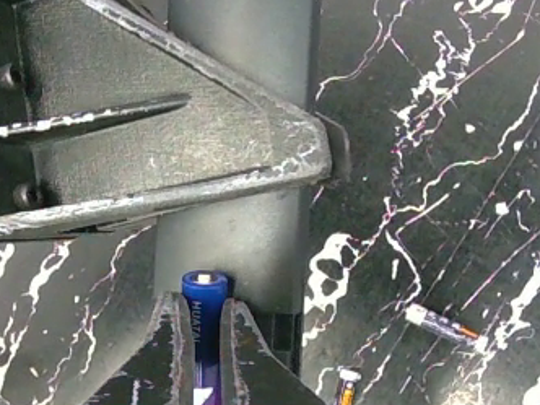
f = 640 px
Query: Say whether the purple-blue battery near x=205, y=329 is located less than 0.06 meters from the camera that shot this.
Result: No.
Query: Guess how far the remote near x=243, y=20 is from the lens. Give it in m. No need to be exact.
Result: About 0.15 meters.
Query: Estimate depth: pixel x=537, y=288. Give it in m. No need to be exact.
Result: About 0.34 meters.
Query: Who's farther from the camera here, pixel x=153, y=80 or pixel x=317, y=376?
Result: Pixel x=317, y=376.
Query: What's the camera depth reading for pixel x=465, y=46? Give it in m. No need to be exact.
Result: About 0.38 meters.
